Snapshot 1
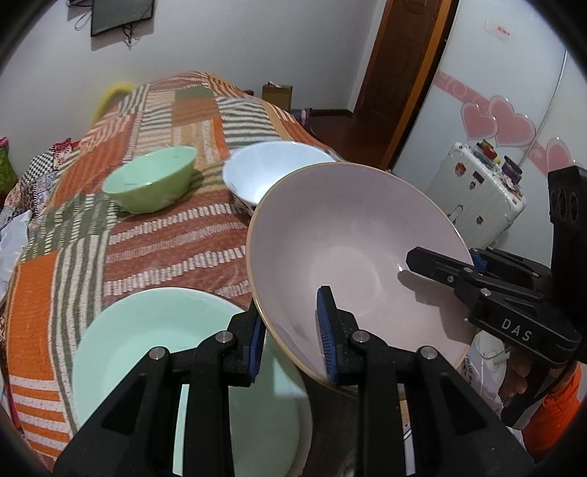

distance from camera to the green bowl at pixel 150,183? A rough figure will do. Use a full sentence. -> The green bowl at pixel 150,183 sits 8 in from the camera.
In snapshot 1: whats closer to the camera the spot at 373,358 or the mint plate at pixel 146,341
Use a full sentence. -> In the comparison between the spot at 373,358 and the mint plate at pixel 146,341, the closer to the camera is the spot at 373,358.
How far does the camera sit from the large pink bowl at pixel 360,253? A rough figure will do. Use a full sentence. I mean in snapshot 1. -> The range from the camera to the large pink bowl at pixel 360,253 is 7 in.
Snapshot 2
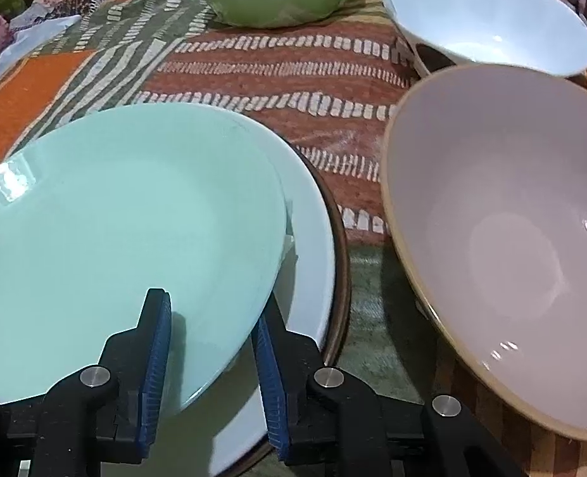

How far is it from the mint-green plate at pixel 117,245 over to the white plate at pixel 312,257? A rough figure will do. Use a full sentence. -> The actual distance between the mint-green plate at pixel 117,245 and the white plate at pixel 312,257 is close to 3 in.
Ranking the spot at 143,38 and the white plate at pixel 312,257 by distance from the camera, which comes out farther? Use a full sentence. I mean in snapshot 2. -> Between the spot at 143,38 and the white plate at pixel 312,257, the more distant from the lens is the spot at 143,38.
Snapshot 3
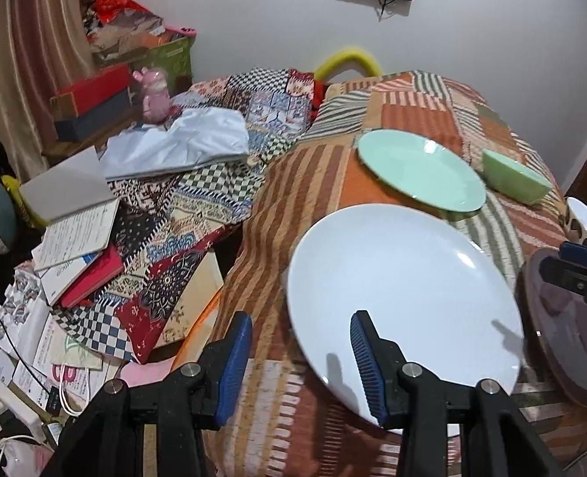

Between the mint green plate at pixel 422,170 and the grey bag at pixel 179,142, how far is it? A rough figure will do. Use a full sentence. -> A straight line from the grey bag at pixel 179,142 to the mint green plate at pixel 422,170 would be 21 in long.
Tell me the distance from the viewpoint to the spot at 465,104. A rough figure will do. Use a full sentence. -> The estimated depth of the spot at 465,104 from the camera is 22 in.
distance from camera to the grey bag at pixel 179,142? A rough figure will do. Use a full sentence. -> The camera sees the grey bag at pixel 179,142 at a depth of 23 in.
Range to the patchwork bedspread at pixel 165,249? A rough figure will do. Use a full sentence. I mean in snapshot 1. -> Measured from the camera, the patchwork bedspread at pixel 165,249 is 8 in away.
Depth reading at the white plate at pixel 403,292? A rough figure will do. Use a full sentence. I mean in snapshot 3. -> The range from the camera to the white plate at pixel 403,292 is 7 in.
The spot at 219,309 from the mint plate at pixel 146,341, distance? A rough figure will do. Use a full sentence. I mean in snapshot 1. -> Measured point to point, the spot at 219,309 and the mint plate at pixel 146,341 are 3 in apart.
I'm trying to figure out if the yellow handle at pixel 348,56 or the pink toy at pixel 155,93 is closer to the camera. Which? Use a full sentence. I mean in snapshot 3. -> Of the yellow handle at pixel 348,56 and the pink toy at pixel 155,93, the lower depth value goes to the pink toy.
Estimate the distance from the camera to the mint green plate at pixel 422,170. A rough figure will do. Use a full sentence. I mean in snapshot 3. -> The camera sees the mint green plate at pixel 422,170 at a depth of 13 in.
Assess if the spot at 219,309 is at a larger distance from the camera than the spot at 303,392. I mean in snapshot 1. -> yes
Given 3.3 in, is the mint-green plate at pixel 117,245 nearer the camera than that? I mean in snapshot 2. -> no
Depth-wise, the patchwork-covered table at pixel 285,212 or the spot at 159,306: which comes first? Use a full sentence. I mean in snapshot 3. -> Out of the patchwork-covered table at pixel 285,212 and the spot at 159,306, closest to the camera is the patchwork-covered table at pixel 285,212.
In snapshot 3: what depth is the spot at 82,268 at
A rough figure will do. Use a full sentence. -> The range from the camera to the spot at 82,268 is 14 in.
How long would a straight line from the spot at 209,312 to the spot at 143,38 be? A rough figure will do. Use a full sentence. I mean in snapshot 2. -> The spot at 209,312 and the spot at 143,38 sit about 12 in from each other.
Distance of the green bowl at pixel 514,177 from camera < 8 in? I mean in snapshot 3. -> no
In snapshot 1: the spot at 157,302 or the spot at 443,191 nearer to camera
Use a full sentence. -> Of the spot at 157,302 and the spot at 443,191, the camera is closer to the spot at 157,302.
